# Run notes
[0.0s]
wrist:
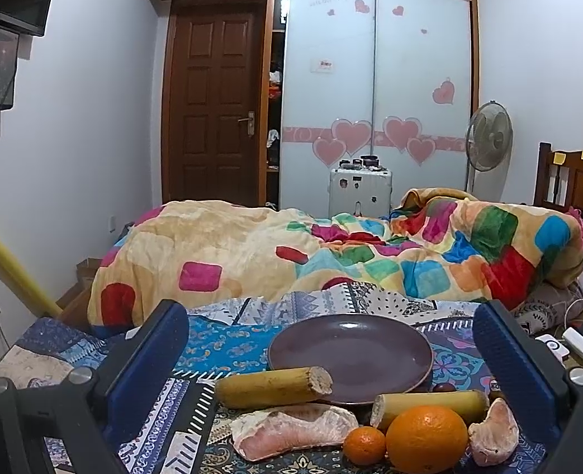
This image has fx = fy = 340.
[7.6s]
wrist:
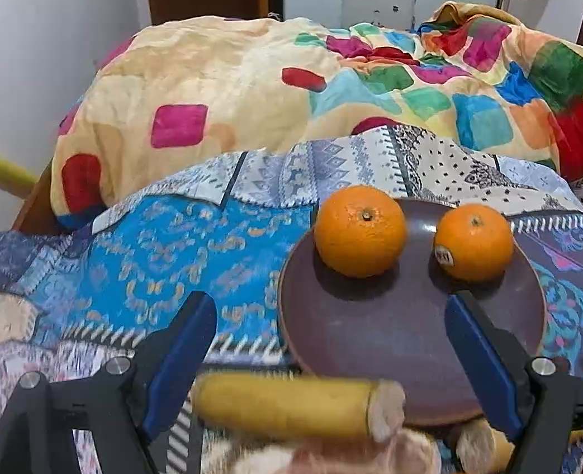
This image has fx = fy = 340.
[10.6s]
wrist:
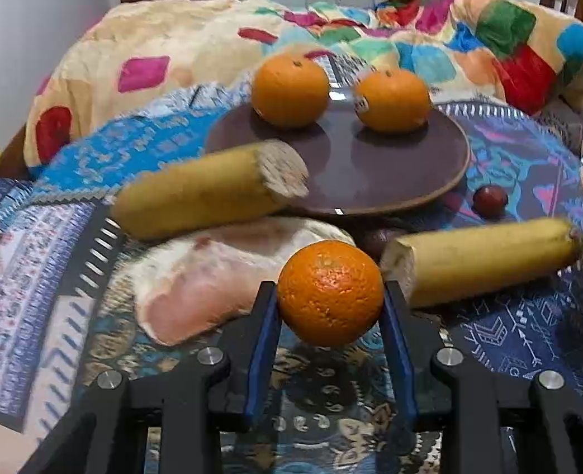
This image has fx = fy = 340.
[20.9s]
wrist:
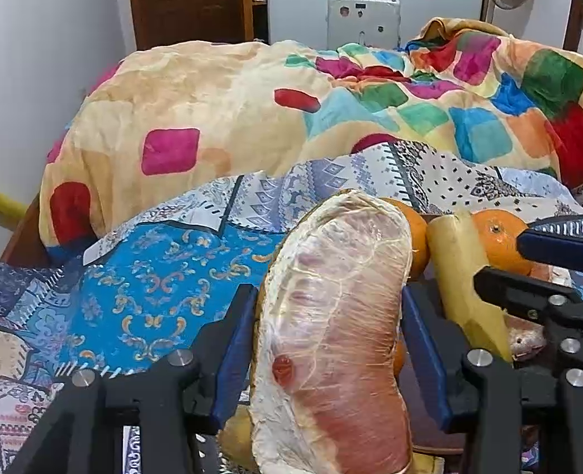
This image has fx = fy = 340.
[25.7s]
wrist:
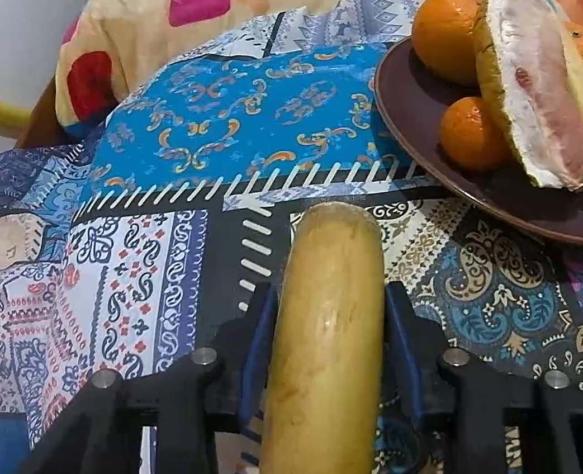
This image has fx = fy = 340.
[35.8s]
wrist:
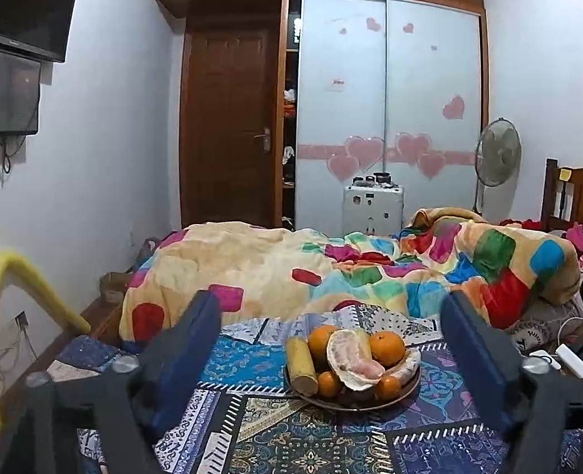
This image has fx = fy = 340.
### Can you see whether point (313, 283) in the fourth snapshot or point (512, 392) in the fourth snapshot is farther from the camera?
Out of point (313, 283) in the fourth snapshot and point (512, 392) in the fourth snapshot, the one further from the camera is point (313, 283) in the fourth snapshot.

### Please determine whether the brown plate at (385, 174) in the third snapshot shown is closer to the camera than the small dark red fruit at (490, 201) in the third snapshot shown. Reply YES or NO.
NO

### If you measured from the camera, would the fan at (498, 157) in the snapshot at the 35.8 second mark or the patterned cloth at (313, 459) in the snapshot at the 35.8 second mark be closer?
Between the patterned cloth at (313, 459) in the snapshot at the 35.8 second mark and the fan at (498, 157) in the snapshot at the 35.8 second mark, the nearer to the camera turns out to be the patterned cloth.

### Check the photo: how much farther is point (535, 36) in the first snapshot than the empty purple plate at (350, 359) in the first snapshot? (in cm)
Along the optical axis, point (535, 36) in the first snapshot is offset behind the empty purple plate at (350, 359) in the first snapshot by 94.8 cm.

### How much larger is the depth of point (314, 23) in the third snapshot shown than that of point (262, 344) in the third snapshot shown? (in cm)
Behind point (262, 344) in the third snapshot shown, at a greater camera distance, sits point (314, 23) in the third snapshot shown, by 71.6 cm.

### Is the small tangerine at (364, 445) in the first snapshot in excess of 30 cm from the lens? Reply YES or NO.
NO

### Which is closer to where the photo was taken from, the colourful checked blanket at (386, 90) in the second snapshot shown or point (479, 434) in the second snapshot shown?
From the camera's viewpoint, the closer of the colourful checked blanket at (386, 90) in the second snapshot shown and point (479, 434) in the second snapshot shown is point (479, 434) in the second snapshot shown.

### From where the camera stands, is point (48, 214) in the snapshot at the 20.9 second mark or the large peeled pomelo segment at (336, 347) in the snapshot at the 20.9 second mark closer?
Looking at point (48, 214) in the snapshot at the 20.9 second mark and the large peeled pomelo segment at (336, 347) in the snapshot at the 20.9 second mark, the camera sits closer to the large peeled pomelo segment at (336, 347) in the snapshot at the 20.9 second mark.

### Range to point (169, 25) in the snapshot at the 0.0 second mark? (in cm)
From where the picture was taken, point (169, 25) in the snapshot at the 0.0 second mark is about 242.4 cm away.

